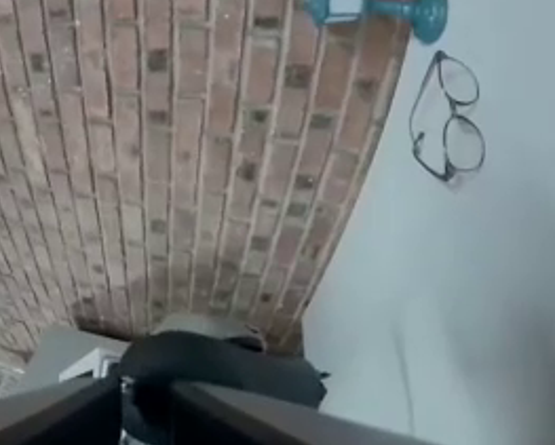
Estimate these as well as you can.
Operator: is pixel x=178, y=186 further away than 30 cm from cam
Reply YES or NO.
Robot: YES
Operator: What's the difference between how far pixel x=93, y=304 is and how far pixel x=51, y=3 is from the camera?
Robot: Close to 47.9 cm.
Operator: Which of pixel x=125, y=45 and pixel x=302, y=243 is at the front, depth-wise?
Robot: That's pixel x=125, y=45.
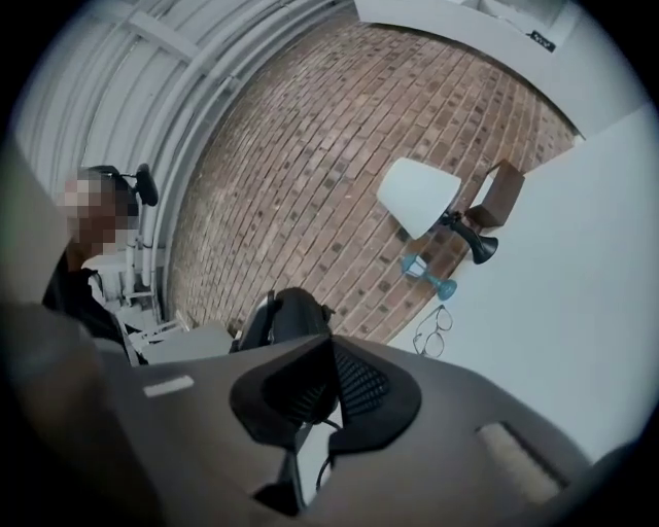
Operator: is pixel x=292, y=191 further away than 120 cm from cam
Reply YES or NO.
Robot: NO
Operator: What's the difference between how far pixel x=213, y=187 is and how far pixel x=460, y=356 is from the camera?
Robot: Close to 60.4 cm.
Operator: Which of pixel x=338, y=202 and pixel x=221, y=276 is at the front, depth-wise?
Robot: That's pixel x=338, y=202.
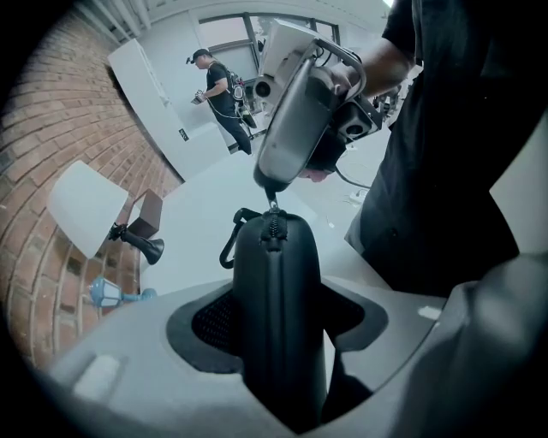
Operator: is pixel x=372, y=176 further away than 60 cm from cam
Reply YES or NO.
Robot: YES
Operator: Which of pixel x=187, y=257 and pixel x=295, y=280 is at the front, depth-wise?
Robot: That's pixel x=295, y=280.
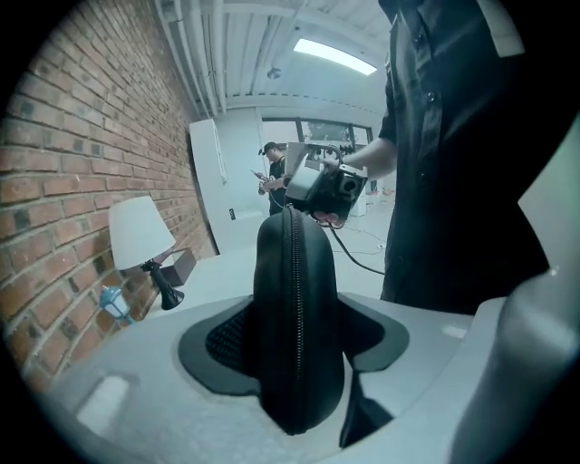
Operator: is the case located at x=294, y=308 further away than 4 cm from cam
Reply YES or NO.
Robot: YES
Operator: Which of pixel x=283, y=128 and pixel x=273, y=107 is at the front, depth-wise?
Robot: That's pixel x=273, y=107.
